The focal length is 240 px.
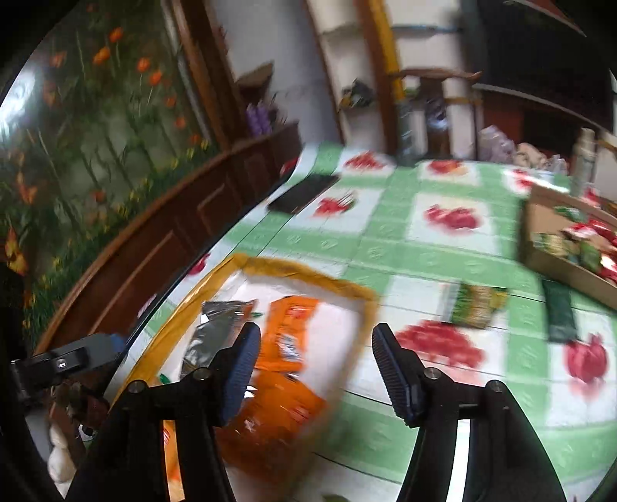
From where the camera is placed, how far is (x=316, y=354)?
0.680 feet

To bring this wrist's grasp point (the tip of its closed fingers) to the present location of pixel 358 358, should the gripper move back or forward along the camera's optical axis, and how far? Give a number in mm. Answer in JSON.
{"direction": "forward", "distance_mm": 41}

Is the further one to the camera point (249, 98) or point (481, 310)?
point (249, 98)

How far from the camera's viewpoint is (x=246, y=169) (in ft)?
4.25

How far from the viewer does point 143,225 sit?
2.640 ft

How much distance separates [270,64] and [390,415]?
191.8 centimetres

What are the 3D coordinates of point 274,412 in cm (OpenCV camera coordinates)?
(-2.9, 10.4, 14.3)

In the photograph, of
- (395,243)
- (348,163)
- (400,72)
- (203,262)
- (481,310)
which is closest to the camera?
(481,310)

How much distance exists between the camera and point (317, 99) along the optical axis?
1.34m

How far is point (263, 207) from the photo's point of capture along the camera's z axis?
45.5 centimetres

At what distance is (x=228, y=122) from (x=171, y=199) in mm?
700

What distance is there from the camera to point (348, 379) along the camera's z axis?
18.3cm

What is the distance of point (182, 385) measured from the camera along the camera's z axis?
65 millimetres

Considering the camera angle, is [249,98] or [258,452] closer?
[258,452]

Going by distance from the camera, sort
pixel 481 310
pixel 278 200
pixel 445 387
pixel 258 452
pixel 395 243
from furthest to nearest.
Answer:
pixel 278 200
pixel 395 243
pixel 481 310
pixel 258 452
pixel 445 387

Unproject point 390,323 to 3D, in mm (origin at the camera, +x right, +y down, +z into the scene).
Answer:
(72, 55, 214)

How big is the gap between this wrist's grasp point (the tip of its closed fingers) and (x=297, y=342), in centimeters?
8.7

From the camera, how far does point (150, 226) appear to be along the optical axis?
2.755 feet

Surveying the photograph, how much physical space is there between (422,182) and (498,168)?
21.3 centimetres

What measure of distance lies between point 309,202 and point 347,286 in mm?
253

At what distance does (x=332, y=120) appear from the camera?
1414mm

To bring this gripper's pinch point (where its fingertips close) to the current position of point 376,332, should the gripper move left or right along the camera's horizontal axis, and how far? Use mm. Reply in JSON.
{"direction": "right", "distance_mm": 29}

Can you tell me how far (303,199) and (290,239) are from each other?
0.389 feet

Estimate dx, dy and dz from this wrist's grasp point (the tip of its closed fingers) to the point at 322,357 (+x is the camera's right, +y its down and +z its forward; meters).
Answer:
(0.006, 0.046, 0.075)

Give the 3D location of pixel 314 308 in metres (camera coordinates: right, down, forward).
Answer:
(0.000, 0.042, 0.229)

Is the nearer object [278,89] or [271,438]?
[271,438]

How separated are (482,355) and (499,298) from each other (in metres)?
0.06
